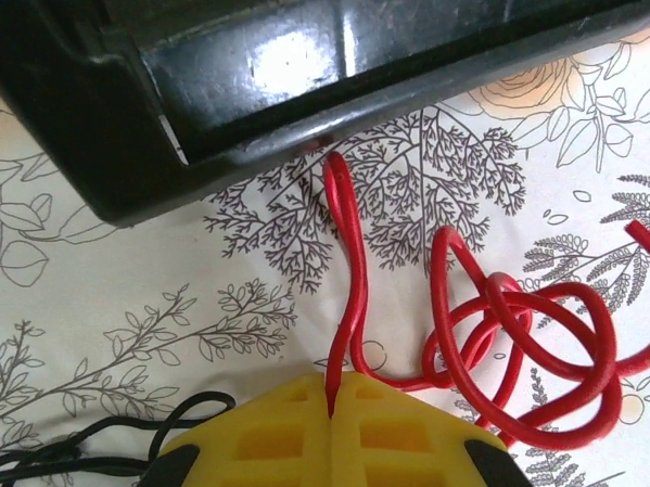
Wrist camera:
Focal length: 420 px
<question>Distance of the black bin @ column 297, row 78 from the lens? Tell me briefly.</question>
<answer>The depth is 0.065 m.</answer>
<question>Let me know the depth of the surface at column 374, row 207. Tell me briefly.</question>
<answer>Maybe 0.103 m.</answer>
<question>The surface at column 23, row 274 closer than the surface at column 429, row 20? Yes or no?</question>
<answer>No</answer>
